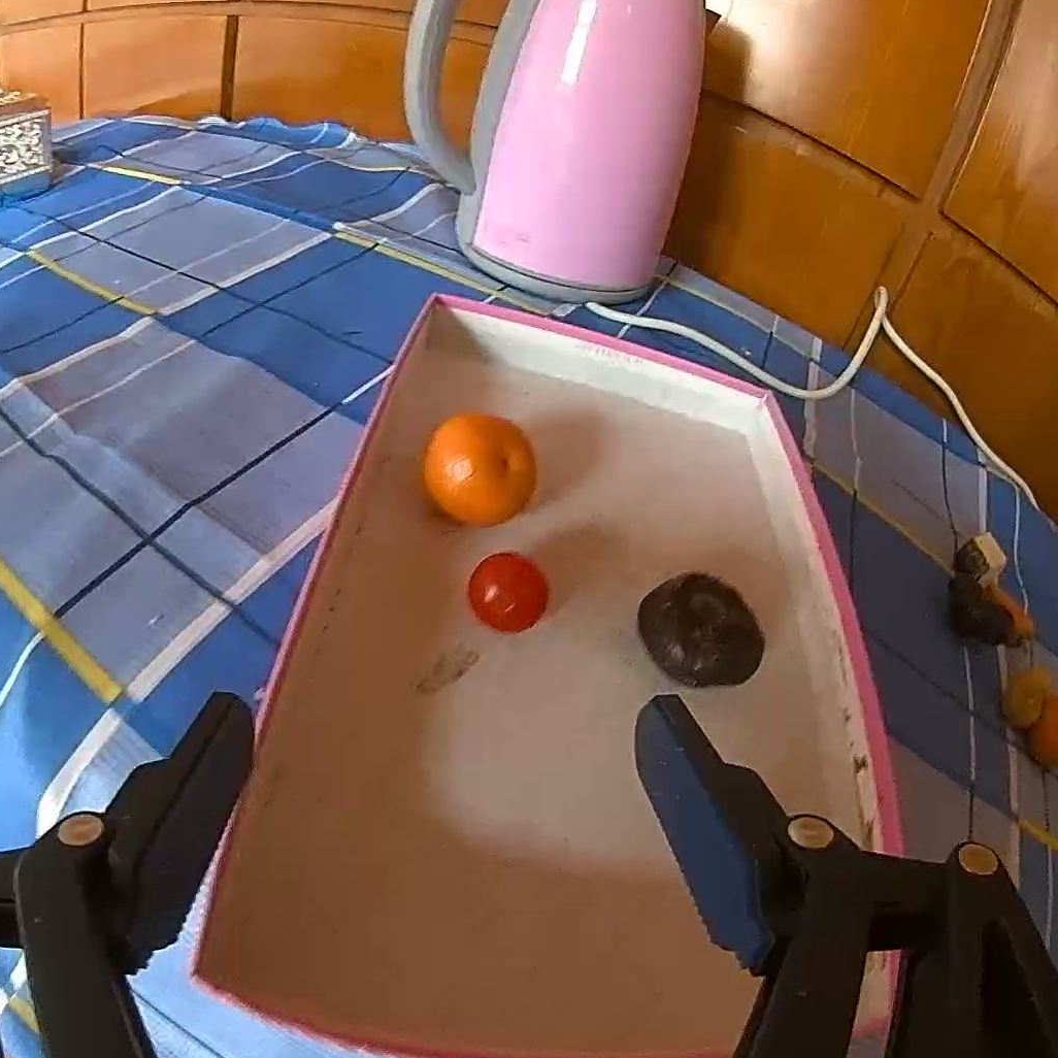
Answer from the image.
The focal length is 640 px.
If a line-scan sensor read this frame column by column starting from the right edge, which would it capture first, the small red fruit at (x=507, y=593) or the dark round fruit at (x=701, y=645)?
the dark round fruit
If this photo were printed on thin paper and viewed through the back against a light, would the small red fruit at (x=507, y=593) appear to the right or left of the dark round fruit at (x=701, y=645)?
right
Suppose a haze effect is added that grows stronger toward the top of the picture; which of the dark round fruit at (x=701, y=645) or the pink kettle looks hazier?
the pink kettle
Looking from the bottom of the picture upward, is the dark round fruit at (x=701, y=645) seen earlier than the pink kettle?
yes
A rope from the camera is just long enough to reach the pink kettle. Would it reach the dark round fruit at (x=701, y=645) too?
yes
